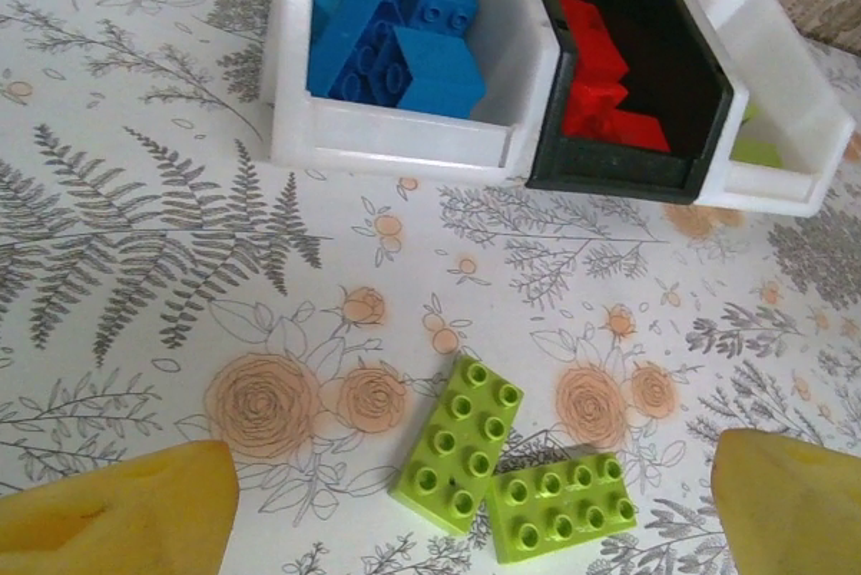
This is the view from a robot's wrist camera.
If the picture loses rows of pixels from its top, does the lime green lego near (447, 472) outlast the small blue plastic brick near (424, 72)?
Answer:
Yes.
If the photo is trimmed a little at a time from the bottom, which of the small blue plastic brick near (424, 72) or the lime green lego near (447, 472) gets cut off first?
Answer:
The lime green lego.
